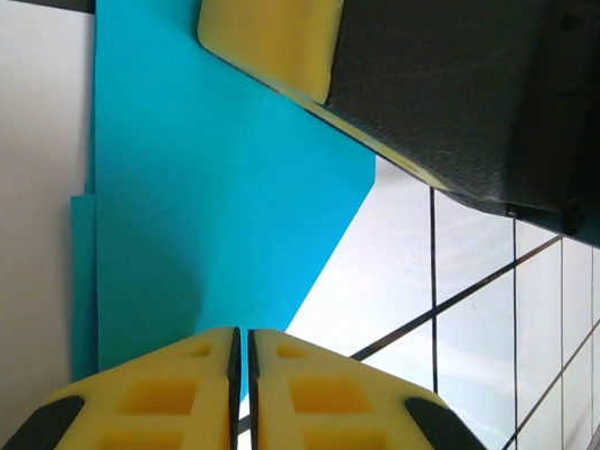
Teleop check: in the wrist view, should I jog up or down to line up with the teal paper near (231, 193), and how far? Round it.
up by 2 cm
How far does the TCP still need to travel forward to reach the level of the teal paper near (231, 193)? Round it.
~3 cm
